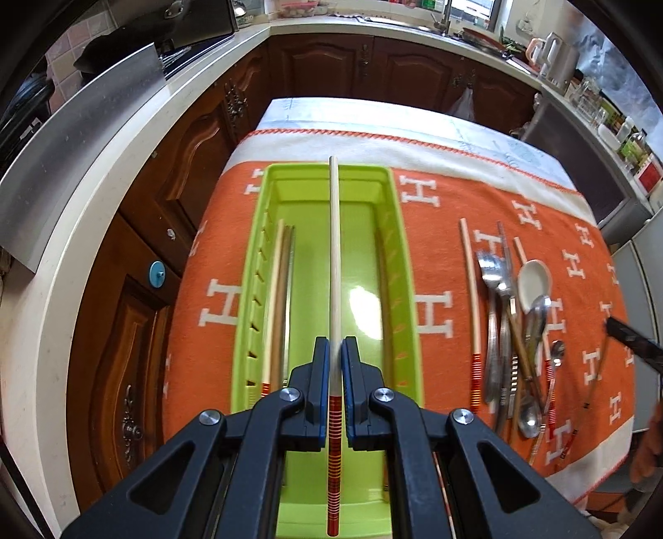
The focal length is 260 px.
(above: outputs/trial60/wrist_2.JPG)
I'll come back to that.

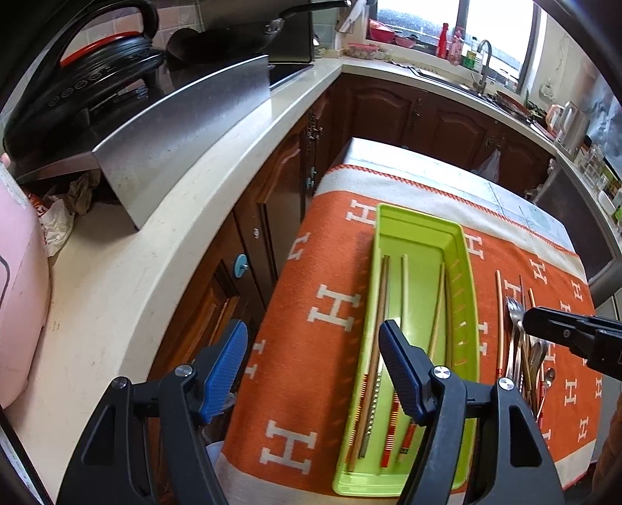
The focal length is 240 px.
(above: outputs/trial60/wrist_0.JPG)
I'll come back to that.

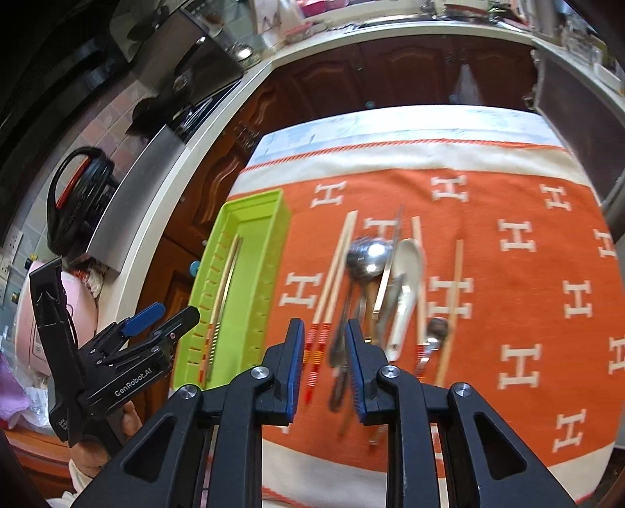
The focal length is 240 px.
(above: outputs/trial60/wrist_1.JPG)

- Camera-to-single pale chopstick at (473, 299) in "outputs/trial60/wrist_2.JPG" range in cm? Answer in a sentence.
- The single pale chopstick at (473, 299) in "outputs/trial60/wrist_2.JPG" is at a depth of 21.4 centimeters.
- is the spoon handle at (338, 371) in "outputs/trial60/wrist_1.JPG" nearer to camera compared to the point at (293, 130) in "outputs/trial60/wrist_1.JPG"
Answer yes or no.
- yes
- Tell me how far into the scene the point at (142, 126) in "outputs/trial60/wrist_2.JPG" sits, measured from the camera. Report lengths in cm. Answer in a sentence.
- The point at (142, 126) in "outputs/trial60/wrist_2.JPG" lies at roughly 19.2 centimeters from the camera.
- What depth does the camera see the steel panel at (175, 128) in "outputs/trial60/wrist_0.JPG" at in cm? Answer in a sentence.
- Along the camera's viewing axis, the steel panel at (175, 128) in "outputs/trial60/wrist_0.JPG" is 18.0 centimeters out.
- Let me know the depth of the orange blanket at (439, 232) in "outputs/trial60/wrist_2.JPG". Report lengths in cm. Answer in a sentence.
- The orange blanket at (439, 232) in "outputs/trial60/wrist_2.JPG" lies at roughly 24.8 centimeters from the camera.
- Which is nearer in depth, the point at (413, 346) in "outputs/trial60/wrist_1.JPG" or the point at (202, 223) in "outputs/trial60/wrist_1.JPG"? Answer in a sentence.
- Of the point at (413, 346) in "outputs/trial60/wrist_1.JPG" and the point at (202, 223) in "outputs/trial60/wrist_1.JPG", nearest the camera position is the point at (413, 346) in "outputs/trial60/wrist_1.JPG".
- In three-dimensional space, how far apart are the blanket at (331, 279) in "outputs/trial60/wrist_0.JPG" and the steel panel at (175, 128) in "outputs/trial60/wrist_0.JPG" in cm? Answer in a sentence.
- The straight-line distance between the blanket at (331, 279) in "outputs/trial60/wrist_0.JPG" and the steel panel at (175, 128) in "outputs/trial60/wrist_0.JPG" is 23.3 centimeters.
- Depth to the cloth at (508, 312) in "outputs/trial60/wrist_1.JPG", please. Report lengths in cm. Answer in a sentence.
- The distance between the lens and the cloth at (508, 312) in "outputs/trial60/wrist_1.JPG" is 19.0 centimeters.
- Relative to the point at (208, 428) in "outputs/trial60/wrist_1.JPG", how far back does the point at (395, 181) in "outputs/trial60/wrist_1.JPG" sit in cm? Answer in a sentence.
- Relative to the point at (208, 428) in "outputs/trial60/wrist_1.JPG", the point at (395, 181) in "outputs/trial60/wrist_1.JPG" is further back by 24.7 centimeters.
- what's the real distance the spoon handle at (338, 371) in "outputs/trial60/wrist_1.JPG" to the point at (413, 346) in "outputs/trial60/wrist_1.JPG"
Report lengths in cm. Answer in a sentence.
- The straight-line distance between the spoon handle at (338, 371) in "outputs/trial60/wrist_1.JPG" and the point at (413, 346) in "outputs/trial60/wrist_1.JPG" is 8.1 centimeters.
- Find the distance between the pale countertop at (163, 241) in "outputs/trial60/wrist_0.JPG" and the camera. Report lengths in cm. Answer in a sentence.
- The pale countertop at (163, 241) in "outputs/trial60/wrist_0.JPG" appears at a camera distance of 17.0 centimeters.
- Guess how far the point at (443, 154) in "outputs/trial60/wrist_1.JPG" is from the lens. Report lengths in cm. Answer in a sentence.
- In camera coordinates, the point at (443, 154) in "outputs/trial60/wrist_1.JPG" has a depth of 29.8 centimeters.
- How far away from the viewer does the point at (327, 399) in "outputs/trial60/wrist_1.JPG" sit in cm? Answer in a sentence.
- The distance from the camera to the point at (327, 399) in "outputs/trial60/wrist_1.JPG" is 22.4 centimeters.
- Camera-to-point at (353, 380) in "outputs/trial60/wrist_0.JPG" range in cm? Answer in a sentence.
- The point at (353, 380) in "outputs/trial60/wrist_0.JPG" sits 20.4 centimeters from the camera.
